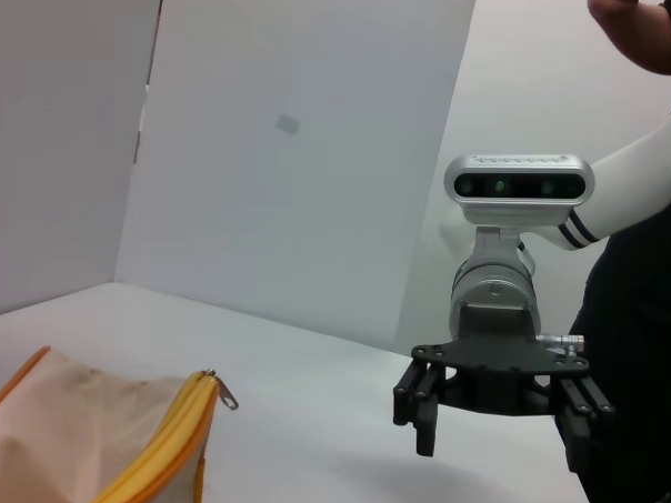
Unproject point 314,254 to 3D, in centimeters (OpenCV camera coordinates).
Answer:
(-2.9, 0.5, 94.3)

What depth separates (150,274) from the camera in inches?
38.34

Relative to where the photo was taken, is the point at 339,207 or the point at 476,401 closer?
the point at 476,401

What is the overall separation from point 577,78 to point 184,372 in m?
1.184

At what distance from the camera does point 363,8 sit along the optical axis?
0.894 m

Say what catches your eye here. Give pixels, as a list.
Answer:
- bag (72, 434)

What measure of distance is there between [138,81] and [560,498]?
27.90 inches

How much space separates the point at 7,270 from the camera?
2.392 ft

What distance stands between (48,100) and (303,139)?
0.331m

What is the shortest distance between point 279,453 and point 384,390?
23.0 centimetres

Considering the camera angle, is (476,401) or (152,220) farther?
(152,220)

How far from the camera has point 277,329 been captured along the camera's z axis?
91.0cm

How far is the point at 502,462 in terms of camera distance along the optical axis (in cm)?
63.7

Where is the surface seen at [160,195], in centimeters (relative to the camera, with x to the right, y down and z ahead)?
(-24.8, -7.9, 95.8)

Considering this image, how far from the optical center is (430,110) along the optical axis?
90.2cm

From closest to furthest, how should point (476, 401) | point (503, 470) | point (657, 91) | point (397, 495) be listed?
point (476, 401) < point (397, 495) < point (503, 470) < point (657, 91)

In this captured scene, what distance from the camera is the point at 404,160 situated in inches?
35.97

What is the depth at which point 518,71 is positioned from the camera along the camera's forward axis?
1.523m
